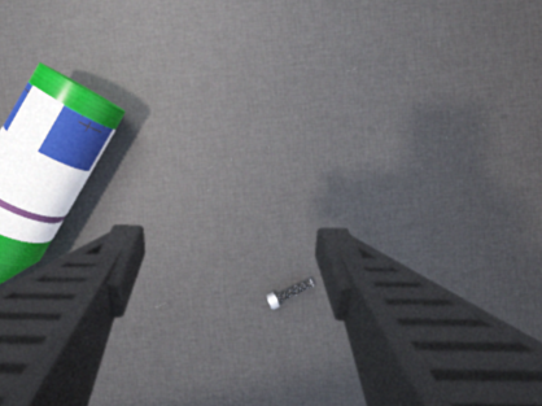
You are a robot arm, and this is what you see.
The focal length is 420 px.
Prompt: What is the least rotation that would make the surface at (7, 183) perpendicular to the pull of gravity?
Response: About 0°.

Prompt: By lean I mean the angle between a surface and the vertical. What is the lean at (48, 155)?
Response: About 67°.

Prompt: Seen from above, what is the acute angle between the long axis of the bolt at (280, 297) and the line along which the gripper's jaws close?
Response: About 26°.

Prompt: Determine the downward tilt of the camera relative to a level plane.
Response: About 82°.

